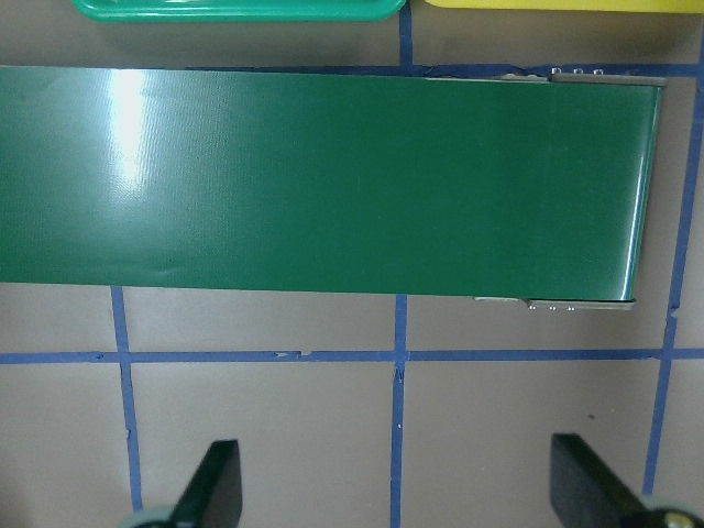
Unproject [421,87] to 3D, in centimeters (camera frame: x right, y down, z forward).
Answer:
(4.5, -11.8, 34.0)

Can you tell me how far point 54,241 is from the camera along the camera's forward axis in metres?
0.362

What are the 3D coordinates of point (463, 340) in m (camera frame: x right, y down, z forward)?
(0.097, 0.068, 0.453)

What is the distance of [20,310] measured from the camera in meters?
0.447

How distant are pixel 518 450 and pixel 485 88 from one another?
0.327 meters

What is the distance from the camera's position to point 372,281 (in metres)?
0.368

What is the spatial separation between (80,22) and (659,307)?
532mm

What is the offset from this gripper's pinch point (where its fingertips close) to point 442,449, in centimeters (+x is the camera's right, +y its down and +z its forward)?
(7.0, 11.5, 31.6)

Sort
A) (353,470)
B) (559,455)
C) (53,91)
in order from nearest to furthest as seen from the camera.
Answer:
(559,455) < (53,91) < (353,470)

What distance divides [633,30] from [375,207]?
0.249 meters

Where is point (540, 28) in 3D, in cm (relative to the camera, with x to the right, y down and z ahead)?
(14.4, -18.3, 39.5)

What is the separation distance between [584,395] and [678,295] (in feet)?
0.390

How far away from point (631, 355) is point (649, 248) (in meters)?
0.098

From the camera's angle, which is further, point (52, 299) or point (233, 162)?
point (52, 299)

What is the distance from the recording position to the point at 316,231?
0.362m

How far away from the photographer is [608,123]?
1.137 feet

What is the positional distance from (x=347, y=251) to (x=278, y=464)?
0.781 ft

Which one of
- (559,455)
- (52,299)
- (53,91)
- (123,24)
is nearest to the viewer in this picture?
(559,455)

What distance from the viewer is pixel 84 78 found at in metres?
0.343

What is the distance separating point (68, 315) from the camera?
17.64 inches

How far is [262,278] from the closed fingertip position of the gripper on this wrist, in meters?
0.227

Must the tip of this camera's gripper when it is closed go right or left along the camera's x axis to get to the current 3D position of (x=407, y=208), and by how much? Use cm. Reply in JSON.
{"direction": "right", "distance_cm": 2.6}

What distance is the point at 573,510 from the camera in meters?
0.130

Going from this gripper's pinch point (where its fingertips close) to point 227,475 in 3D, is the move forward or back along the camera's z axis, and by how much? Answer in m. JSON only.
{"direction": "back", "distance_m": 0.029}

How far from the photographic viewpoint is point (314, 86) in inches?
13.45

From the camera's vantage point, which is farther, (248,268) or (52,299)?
(52,299)

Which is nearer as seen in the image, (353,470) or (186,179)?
(186,179)
